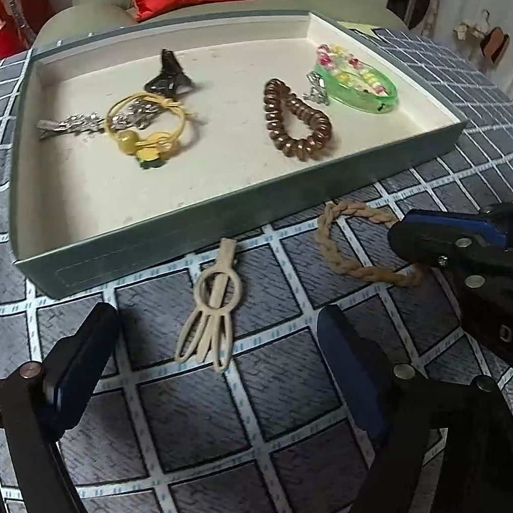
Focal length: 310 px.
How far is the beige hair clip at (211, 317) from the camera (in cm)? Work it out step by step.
Actual size ≈ 5.2 cm
Opposite edges: (201, 362), (229, 238)
Size in the image = √((229 - 201)² + (362 - 238)²) = 127 px
Depth = focal length · actual size / size in the image = 310 · 5.2 / 127 = 12.7 cm
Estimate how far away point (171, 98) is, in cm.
19.6
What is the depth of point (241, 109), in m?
0.197
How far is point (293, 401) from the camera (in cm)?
10.2
